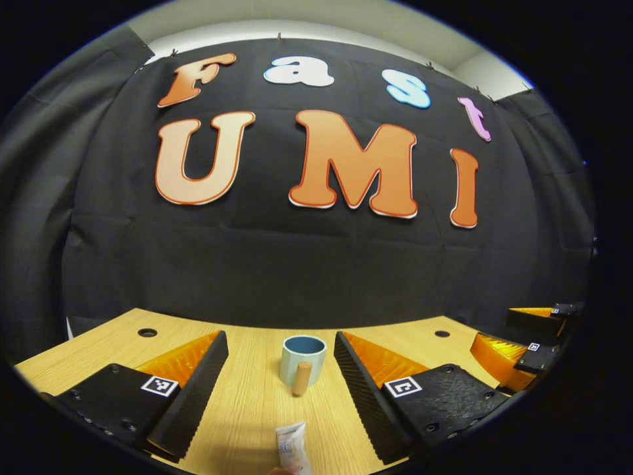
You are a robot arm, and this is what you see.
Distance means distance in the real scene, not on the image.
How far is the spot at (x=210, y=236) to the spot at (x=216, y=150)? Tell me briefly. Estimated: 28.3 cm.
What is the depth value of the spot at (x=318, y=111)? Tell me briefly. It's roughly 53.5 cm from the lens.
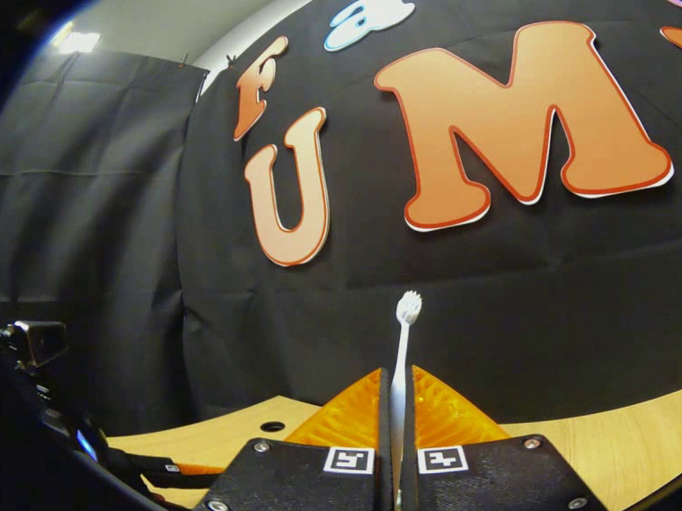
How far is the spot at (x=377, y=324) to the spot at (x=359, y=462)? Tell me briefly. Estimated: 40.0 cm.
What is the depth value of the spot at (x=359, y=462)? Tell me briefly. It's roughly 6.3 cm from the lens.
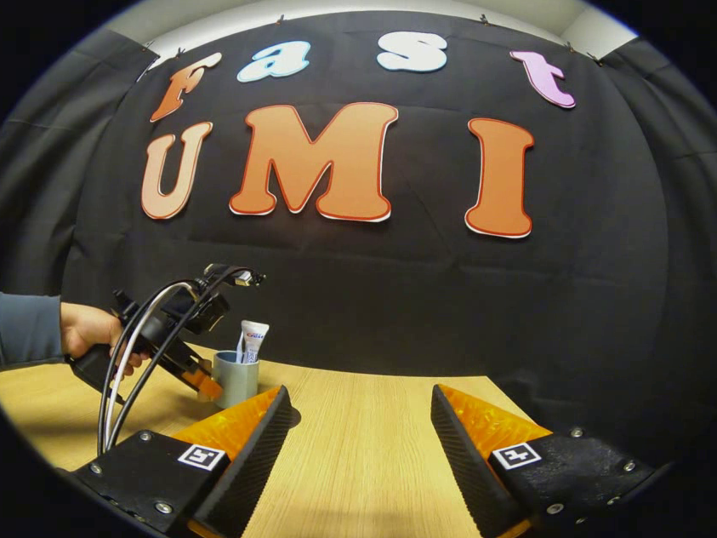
How far is the spot at (x=158, y=390) to the spot at (x=143, y=256)? Tell me briefly. Estimated: 48.4 cm.
What is the depth value of the spot at (x=453, y=355)? Tell me briefly. It's roughly 56.6 cm from the lens.
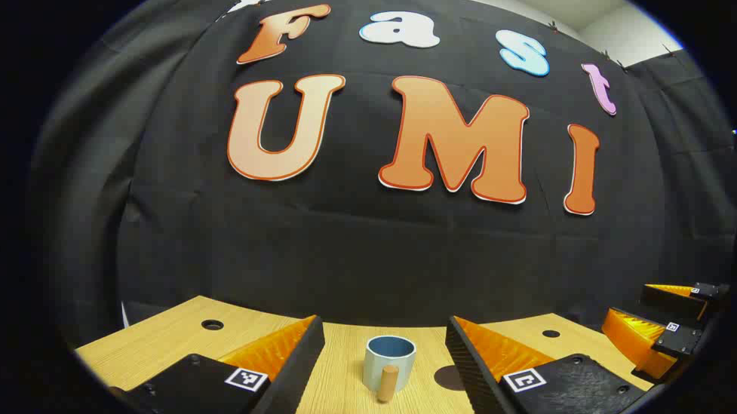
How far is the spot at (x=376, y=111) to the spot at (x=495, y=129)? Tell me briefly. Estimated: 30.6 cm.
What is the depth value of the spot at (x=376, y=111)? Tell me briefly. It's roughly 54.5 cm from the lens.
